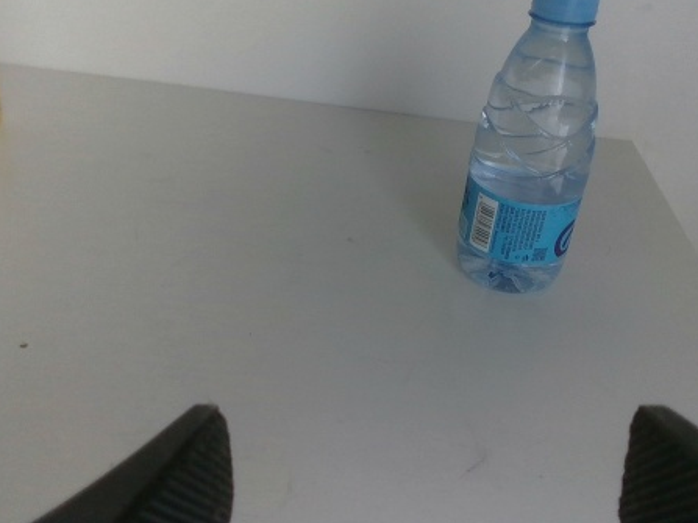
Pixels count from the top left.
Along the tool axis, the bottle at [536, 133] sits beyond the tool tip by 10.3 inches.
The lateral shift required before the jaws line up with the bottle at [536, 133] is 2.6 inches right.
